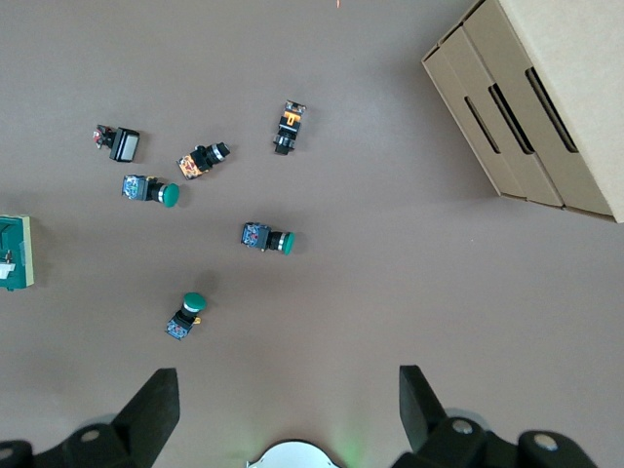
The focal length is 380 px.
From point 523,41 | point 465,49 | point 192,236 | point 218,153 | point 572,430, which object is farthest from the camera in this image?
point 572,430

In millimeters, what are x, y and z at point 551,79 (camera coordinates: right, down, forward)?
(206, -136, 325)

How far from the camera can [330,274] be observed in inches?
24.85

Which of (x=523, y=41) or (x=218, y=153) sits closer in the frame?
(x=523, y=41)

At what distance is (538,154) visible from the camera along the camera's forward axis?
408 mm

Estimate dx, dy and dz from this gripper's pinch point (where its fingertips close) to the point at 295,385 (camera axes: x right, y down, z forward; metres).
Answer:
(-0.022, 0.210, 0.512)

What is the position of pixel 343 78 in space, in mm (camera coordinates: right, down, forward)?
(44, -237, 567)

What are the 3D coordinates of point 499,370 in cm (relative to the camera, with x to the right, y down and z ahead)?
(32.4, 23.7, 65.6)

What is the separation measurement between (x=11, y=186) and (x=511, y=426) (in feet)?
3.15

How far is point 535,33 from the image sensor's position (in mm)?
318

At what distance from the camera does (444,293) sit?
2.070ft

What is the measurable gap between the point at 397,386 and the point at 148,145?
58.6 centimetres

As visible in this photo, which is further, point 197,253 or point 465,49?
point 197,253

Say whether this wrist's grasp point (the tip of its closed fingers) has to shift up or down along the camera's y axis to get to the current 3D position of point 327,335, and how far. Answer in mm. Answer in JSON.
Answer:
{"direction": "down", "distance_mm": 114}

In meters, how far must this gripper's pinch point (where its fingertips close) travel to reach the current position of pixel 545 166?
0.39

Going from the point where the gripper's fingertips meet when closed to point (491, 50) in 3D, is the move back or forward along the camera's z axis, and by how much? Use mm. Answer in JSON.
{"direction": "forward", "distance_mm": 205}

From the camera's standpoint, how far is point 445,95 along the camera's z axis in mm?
552

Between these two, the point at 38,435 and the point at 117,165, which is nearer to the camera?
the point at 117,165

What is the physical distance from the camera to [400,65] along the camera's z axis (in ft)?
1.84

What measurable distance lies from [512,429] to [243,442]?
1.624ft

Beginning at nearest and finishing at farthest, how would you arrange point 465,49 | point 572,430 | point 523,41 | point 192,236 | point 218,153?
point 523,41 < point 465,49 < point 218,153 < point 192,236 < point 572,430

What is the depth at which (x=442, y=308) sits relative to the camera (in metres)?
0.64

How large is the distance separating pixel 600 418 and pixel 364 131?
2.158ft

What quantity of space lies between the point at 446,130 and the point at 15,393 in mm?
895

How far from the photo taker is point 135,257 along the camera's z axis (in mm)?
636

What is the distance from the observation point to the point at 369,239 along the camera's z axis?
0.62 meters

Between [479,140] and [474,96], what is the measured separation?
9.1cm
